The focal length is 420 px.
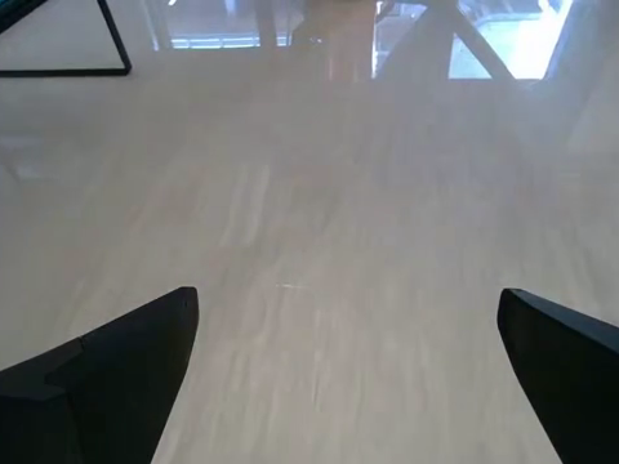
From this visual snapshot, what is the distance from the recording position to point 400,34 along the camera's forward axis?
0.403 metres

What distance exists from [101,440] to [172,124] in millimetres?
288

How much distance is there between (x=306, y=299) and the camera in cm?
20.8

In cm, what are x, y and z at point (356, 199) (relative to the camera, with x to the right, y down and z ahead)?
(2.8, -2.0, 25.5)

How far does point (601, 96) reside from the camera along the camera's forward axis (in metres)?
0.317

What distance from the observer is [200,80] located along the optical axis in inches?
14.27

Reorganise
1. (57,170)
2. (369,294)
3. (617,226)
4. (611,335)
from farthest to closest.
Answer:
(57,170) > (617,226) > (369,294) > (611,335)

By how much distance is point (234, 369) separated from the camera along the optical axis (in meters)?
0.185

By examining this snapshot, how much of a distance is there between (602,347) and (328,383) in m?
0.123

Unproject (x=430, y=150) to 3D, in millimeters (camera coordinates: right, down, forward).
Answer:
(81, -55, 283)

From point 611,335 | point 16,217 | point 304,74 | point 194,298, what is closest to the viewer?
point 611,335

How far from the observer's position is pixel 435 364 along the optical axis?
0.183m

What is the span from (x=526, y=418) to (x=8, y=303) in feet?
0.831

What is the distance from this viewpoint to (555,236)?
0.228 metres

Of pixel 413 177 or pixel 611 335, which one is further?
pixel 413 177

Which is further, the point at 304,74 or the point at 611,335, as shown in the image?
the point at 304,74

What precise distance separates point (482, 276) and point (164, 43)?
37.9 cm

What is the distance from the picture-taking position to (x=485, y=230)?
0.233m

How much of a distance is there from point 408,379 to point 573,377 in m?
0.105

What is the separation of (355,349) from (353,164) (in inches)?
5.18

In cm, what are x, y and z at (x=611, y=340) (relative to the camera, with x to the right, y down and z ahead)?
(5.4, 1.9, 7.5)

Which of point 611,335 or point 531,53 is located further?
point 531,53

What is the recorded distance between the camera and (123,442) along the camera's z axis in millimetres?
73
